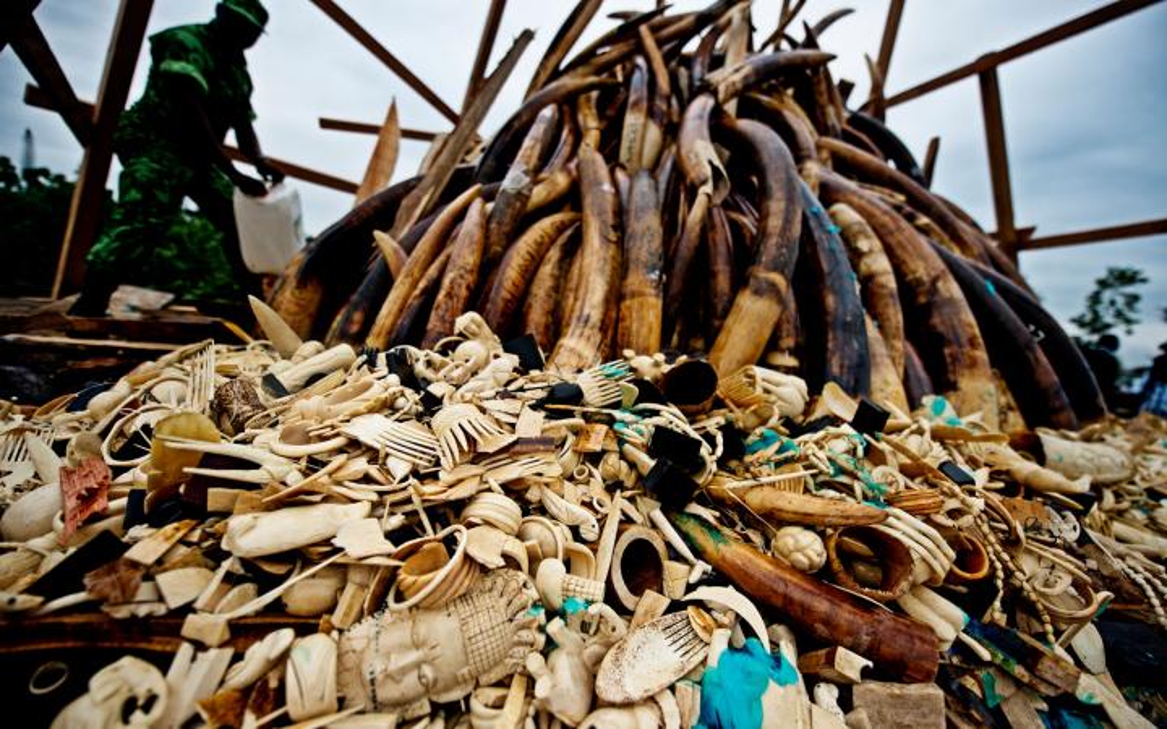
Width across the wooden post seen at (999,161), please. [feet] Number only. 0.4
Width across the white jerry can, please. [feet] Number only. 0.9
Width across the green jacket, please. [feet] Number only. 1.8
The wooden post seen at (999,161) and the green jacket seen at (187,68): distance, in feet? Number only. 14.4
